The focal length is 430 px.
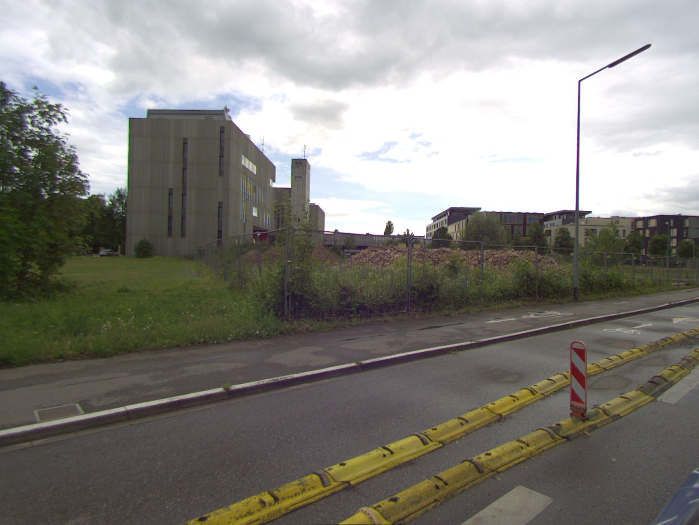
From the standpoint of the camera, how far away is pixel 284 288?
8953mm

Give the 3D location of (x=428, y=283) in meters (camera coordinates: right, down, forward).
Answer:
(2.13, 0.55, 11.72)

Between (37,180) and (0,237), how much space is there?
1.70 m

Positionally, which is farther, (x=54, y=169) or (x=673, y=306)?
(x=673, y=306)

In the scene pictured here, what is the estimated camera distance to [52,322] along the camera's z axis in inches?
305

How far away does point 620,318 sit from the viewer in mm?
12776

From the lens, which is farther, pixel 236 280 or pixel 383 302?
pixel 236 280

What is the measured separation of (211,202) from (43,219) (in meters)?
65.5

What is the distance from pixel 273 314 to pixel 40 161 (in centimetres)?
739

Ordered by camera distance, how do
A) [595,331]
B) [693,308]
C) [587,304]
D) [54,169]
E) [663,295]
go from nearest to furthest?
[595,331]
[54,169]
[587,304]
[693,308]
[663,295]

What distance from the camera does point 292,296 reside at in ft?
29.3

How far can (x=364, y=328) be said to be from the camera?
893 cm

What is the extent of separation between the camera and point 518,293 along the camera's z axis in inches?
576

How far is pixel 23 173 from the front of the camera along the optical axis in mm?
10671

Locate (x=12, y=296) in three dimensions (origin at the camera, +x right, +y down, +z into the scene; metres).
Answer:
(-8.33, 0.80, 10.91)

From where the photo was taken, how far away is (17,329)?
7.21 m

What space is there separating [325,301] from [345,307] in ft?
1.62

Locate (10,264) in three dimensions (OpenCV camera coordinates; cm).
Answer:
(-795, 6, 1036)

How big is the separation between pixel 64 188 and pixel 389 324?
894 cm

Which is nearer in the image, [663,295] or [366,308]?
[366,308]

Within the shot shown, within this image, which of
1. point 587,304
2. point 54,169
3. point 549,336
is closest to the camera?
point 549,336

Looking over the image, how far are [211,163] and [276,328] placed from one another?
72850mm

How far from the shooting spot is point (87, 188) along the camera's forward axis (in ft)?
44.0
